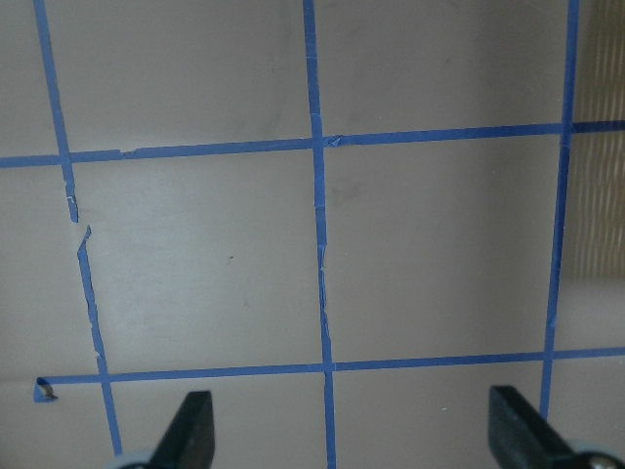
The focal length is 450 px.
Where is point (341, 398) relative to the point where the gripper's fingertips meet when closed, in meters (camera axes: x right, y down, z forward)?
(0.018, 0.123, 0.342)

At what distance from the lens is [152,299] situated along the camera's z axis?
0.474 meters

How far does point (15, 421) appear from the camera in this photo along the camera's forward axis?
0.511 metres

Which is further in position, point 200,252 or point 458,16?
point 200,252

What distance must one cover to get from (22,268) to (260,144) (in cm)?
27.8

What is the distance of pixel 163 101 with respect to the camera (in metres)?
0.427

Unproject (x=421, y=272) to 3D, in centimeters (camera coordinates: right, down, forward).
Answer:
(11.0, 3.9, 46.6)

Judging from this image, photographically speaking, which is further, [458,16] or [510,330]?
[510,330]

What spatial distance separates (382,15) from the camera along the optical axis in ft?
1.339

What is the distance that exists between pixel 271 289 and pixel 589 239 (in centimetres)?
32.6

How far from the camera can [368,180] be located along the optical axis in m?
0.444

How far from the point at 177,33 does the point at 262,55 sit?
7.9cm

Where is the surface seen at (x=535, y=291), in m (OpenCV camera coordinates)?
(0.229, 0.059, 0.471)

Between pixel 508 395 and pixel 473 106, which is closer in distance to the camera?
pixel 508 395

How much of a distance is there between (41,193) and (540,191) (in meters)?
0.492

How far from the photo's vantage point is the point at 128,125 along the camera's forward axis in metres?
0.432

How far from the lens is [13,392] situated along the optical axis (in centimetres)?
50.2

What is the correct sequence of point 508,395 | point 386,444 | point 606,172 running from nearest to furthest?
1. point 508,395
2. point 606,172
3. point 386,444

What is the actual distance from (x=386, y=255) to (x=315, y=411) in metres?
0.195

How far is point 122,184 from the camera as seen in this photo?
0.446 meters

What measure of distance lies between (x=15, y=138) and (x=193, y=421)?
1.403 feet

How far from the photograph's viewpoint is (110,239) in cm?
45.9

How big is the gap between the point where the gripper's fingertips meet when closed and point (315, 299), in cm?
31.4

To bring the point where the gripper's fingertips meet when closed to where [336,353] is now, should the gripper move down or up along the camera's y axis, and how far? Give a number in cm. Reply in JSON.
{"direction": "down", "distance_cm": 7.0}

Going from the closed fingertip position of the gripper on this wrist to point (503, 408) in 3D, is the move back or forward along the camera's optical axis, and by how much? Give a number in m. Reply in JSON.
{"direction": "back", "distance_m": 0.026}

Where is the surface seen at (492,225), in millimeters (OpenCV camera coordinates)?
(178, -9, 454)

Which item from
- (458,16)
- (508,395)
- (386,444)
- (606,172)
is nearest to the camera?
(508,395)
